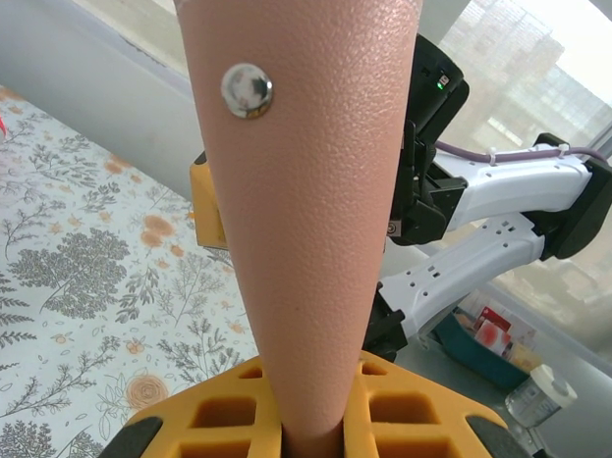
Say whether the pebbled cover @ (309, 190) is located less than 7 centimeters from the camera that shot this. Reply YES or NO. YES
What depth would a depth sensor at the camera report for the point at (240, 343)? It's 48.3 centimeters away.
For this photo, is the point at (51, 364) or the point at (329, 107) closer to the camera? The point at (329, 107), it seems.
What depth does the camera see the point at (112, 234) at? Looks like 50.2 centimeters.
